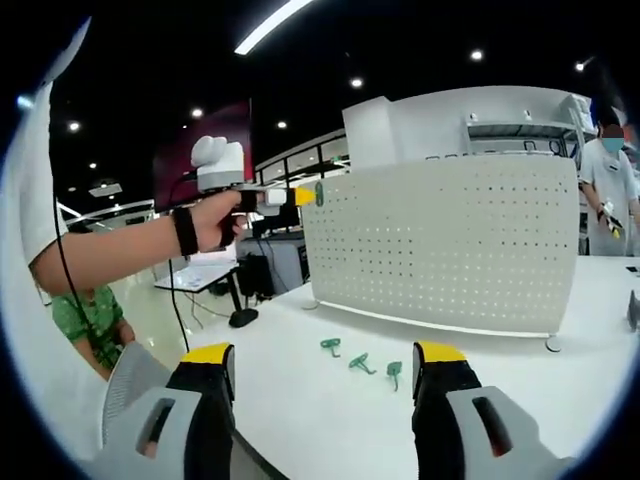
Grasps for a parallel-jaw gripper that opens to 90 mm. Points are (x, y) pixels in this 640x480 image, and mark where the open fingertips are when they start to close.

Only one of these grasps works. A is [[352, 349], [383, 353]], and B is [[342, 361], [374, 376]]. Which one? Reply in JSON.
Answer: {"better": "B", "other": "misses"}

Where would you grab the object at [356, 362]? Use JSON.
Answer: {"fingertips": [[340, 365], [377, 361]]}

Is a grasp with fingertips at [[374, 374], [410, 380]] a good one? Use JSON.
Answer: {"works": true}

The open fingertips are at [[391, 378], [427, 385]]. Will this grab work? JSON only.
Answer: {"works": false, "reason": "finger_hits_object"}

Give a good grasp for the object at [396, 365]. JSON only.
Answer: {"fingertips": [[377, 374], [410, 375]]}

